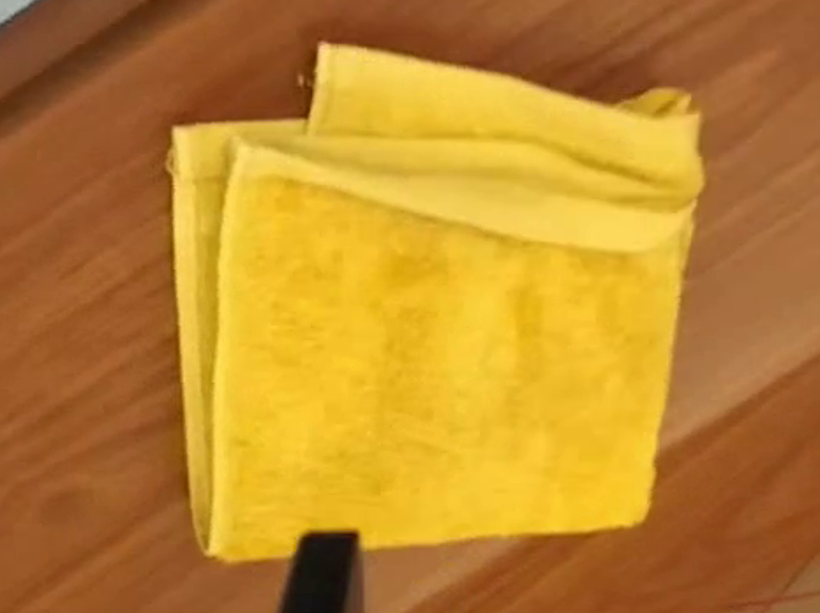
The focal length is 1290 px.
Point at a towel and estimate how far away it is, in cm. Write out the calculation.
Location: (441, 372)
Edge pixels: (177, 310), (683, 278)
Apparent span = sqrt((683 - 177)^2 + (310 - 278)^2) = 507 px
Actual span: about 18.2 cm
Depth = focal length * actual span / apparent span = 1290 * 18.2 / 507 = 46.3 cm
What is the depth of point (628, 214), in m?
0.451
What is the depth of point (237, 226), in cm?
43.0
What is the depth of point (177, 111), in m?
0.424
